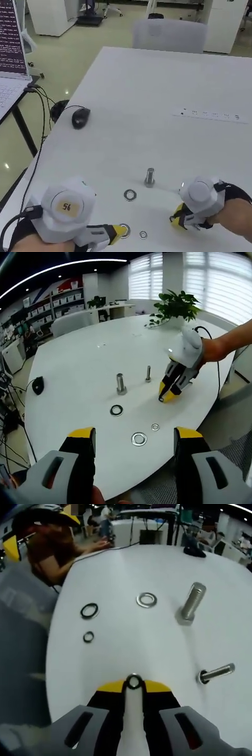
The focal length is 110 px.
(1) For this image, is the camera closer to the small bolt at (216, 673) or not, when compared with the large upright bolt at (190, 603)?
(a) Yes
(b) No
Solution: (a) Yes
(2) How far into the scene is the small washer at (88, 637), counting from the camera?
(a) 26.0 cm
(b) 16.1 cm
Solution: (b) 16.1 cm
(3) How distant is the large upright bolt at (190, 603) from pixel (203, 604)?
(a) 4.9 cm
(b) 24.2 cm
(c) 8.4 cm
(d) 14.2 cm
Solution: (c) 8.4 cm
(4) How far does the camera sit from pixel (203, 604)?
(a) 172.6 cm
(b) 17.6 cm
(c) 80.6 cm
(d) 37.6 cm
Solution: (b) 17.6 cm
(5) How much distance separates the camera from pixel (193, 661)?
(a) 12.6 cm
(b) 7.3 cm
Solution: (a) 12.6 cm
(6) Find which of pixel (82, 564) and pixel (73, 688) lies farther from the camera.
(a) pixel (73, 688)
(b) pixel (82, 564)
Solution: (b) pixel (82, 564)
